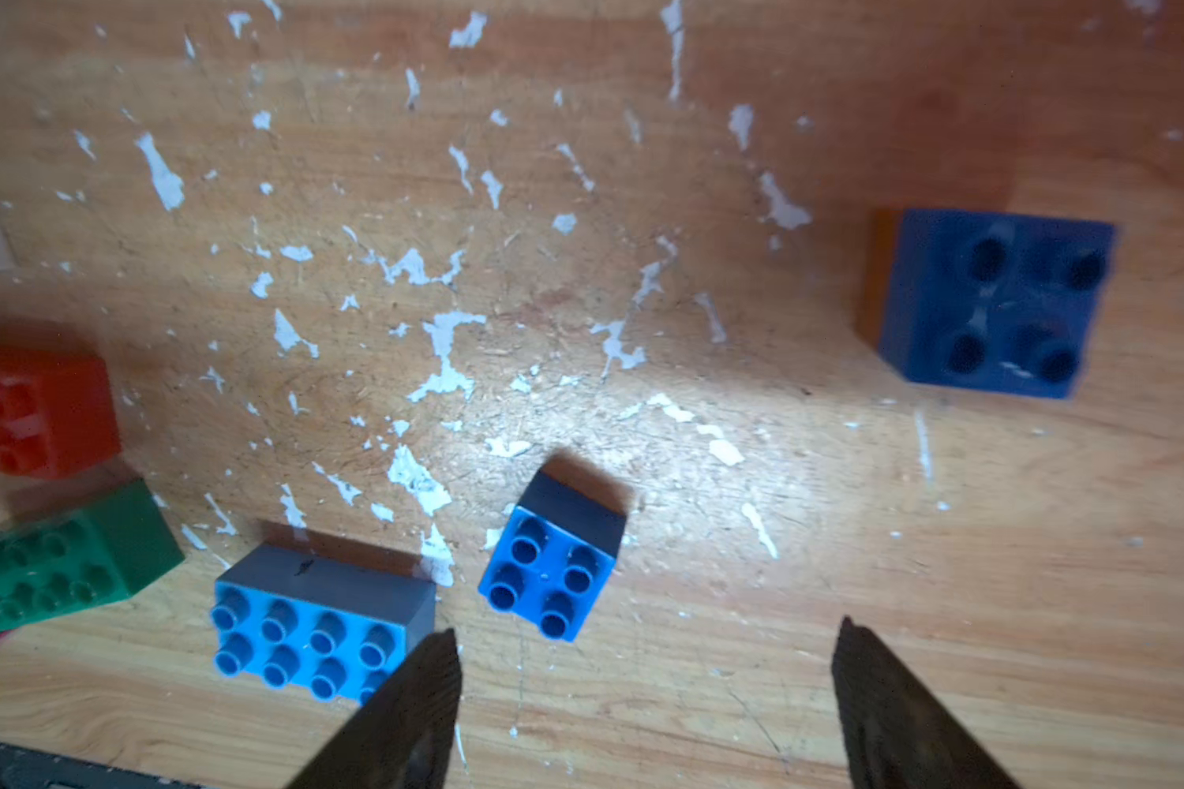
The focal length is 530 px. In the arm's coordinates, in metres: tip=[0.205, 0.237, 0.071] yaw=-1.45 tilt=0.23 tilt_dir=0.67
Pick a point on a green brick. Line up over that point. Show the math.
Green brick: at (61, 559)
Spot straight below the gripper: (678, 474)
Error right in the picture ≈ -0.195 m
Error up in the picture ≈ -0.030 m
Picture right, in the arm's axes = (cos(yaw), sin(yaw)) = (cos(-1.45), sin(-1.45)) = (0.121, -0.993)
Picture up, in the arm's axes = (-sin(yaw), cos(yaw)) = (0.993, 0.121)
Move = error right × picture right + error up × picture up = -0.195 × (0.121, -0.993) + (-0.030) × (0.993, 0.121) = (-0.053, 0.190) m
Target = tip + move = (0.205, 0.237) + (-0.053, 0.190) = (0.152, 0.427) m
Distance to move = √((-0.053)² + 0.190²) = 0.197 m
Lined up before moving (within 0.02 m)? 0.197 ≥ 0.02, so no
